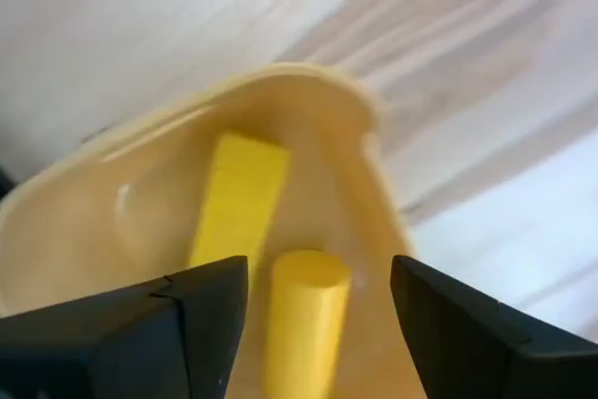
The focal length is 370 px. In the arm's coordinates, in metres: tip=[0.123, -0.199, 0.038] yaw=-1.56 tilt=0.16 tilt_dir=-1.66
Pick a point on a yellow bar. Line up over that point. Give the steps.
Yellow bar: at (237, 206)
Where the gripper would land: (291, 211)
Offset right in the image ≈ -0.023 m
Offset up in the image ≈ 0.009 m
Image right, in the arm's axes = (cos(yaw), sin(yaw)) = (cos(-1.56), sin(-1.56)) = (0.011, -1.000)
Image up, in the arm's axes = (-sin(yaw), cos(yaw)) = (1.000, 0.011)
Move = offset right × image right + offset up × image up = -0.023 × (0.011, -1.000) + 0.009 × (1.000, 0.011) = (0.009, 0.023) m
New position = tip + move = (0.123, -0.199) + (0.009, 0.023) = (0.132, -0.176) m
Distance to move = √(0.009² + 0.023²) = 0.025 m
Already lined up (within 0.02 m)? 0.025 ≥ 0.02, so no
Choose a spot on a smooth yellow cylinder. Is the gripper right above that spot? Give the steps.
Smooth yellow cylinder: at (303, 326)
Where the gripper would land: (291, 211)
Offset right in the image ≈ -0.001 m
Offset up in the image ≈ -0.034 m
Image right, in the arm's axes = (cos(yaw), sin(yaw)) = (cos(-1.56), sin(-1.56)) = (0.011, -1.000)
Image up, in the arm's axes = (-sin(yaw), cos(yaw)) = (1.000, 0.011)
Move = offset right × image right + offset up × image up = -0.001 × (0.011, -1.000) + (-0.034) × (1.000, 0.011) = (-0.034, 0.001) m
New position = tip + move = (0.123, -0.199) + (-0.034, 0.001) = (0.089, -0.198) m
Distance to move = √((-0.034)² + 0.001²) = 0.034 m
Lined up (within 0.02 m)? 0.034 ≥ 0.02, so no
